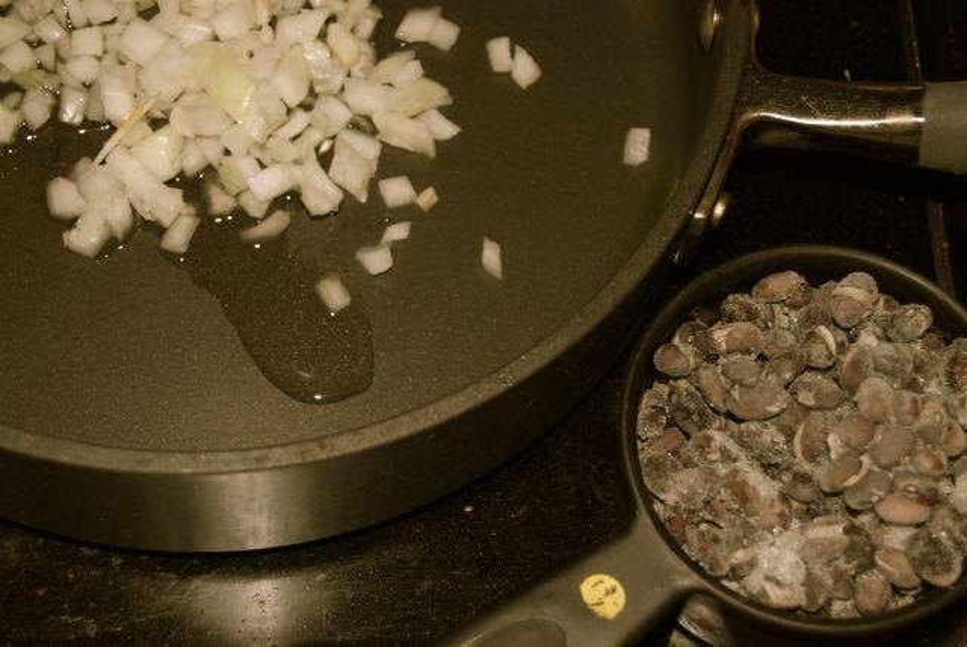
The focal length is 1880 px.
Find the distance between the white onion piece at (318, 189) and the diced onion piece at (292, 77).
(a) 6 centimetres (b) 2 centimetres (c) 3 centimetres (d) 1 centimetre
c

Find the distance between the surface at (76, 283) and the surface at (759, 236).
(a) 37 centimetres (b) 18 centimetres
b

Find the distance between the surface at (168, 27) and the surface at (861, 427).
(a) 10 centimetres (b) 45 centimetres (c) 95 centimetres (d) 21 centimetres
d

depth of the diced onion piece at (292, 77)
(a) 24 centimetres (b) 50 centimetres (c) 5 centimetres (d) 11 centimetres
b

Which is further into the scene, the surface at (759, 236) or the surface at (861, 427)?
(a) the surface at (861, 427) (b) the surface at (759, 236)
b

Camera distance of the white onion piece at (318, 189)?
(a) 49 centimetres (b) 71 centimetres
a

